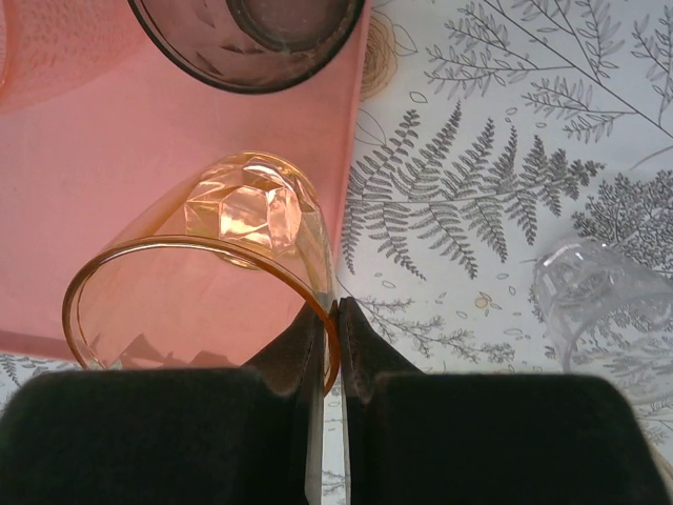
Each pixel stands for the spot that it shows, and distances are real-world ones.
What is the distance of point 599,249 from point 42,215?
322 millimetres

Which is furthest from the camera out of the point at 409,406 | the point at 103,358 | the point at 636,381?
the point at 636,381

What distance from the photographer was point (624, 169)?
21.1 cm

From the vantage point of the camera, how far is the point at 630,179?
213 mm

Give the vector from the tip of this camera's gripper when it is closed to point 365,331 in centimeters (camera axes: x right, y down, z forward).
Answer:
(0.8, 0.1, -4.5)

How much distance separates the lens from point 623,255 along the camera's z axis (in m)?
0.232

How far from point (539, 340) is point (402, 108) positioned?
0.172 metres

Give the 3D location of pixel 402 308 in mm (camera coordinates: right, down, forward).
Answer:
(40, 37, 262)

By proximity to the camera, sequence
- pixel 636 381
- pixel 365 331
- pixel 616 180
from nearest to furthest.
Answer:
pixel 365 331, pixel 616 180, pixel 636 381

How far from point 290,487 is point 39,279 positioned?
0.279 meters

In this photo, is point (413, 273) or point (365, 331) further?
point (413, 273)

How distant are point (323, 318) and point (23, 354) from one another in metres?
0.281

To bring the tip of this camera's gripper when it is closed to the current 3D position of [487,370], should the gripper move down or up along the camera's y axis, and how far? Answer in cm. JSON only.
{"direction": "down", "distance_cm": 6.2}

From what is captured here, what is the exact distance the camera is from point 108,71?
0.203m

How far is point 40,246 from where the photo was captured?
0.844 ft

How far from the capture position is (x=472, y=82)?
0.198 m

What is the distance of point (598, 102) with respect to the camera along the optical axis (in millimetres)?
197

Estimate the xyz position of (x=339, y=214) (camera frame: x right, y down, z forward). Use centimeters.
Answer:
(0.0, -2.0, 22.4)

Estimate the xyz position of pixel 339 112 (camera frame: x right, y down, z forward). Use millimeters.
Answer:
(0, -69, 205)

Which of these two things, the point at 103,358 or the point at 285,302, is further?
the point at 285,302

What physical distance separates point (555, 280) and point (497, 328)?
5.0cm

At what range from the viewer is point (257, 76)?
0.465 feet

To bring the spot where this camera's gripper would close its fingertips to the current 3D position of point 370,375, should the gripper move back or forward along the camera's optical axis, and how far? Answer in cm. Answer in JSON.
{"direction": "back", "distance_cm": 7.2}

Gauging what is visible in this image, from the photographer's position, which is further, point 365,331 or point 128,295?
point 128,295

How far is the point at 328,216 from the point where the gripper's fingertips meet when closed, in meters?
0.089

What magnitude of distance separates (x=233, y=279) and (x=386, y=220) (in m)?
0.097

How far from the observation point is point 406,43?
19.2 cm
